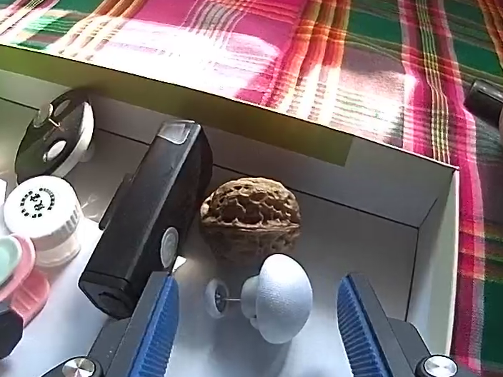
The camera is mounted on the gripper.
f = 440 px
Looking at the picture, what's the actual width of the rounded grey knob in mm? -> 19
Work out how far the rounded grey knob is from the camera's viewpoint. In mm, please. -> 115
